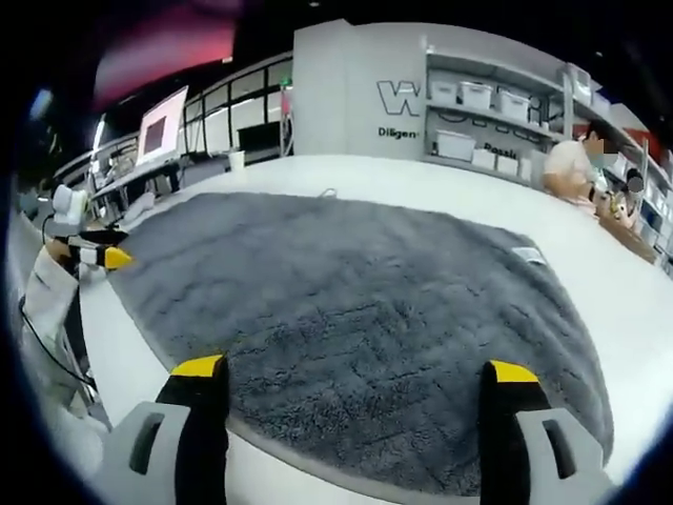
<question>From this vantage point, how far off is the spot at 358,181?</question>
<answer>51.3 cm</answer>
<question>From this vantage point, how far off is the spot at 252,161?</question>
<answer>235.4 cm</answer>
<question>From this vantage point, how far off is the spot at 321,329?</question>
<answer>13.7 cm</answer>
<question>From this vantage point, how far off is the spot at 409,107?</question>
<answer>213.7 cm</answer>
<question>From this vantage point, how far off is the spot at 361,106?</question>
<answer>230.8 cm</answer>
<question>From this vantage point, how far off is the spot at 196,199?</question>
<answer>43.5 cm</answer>
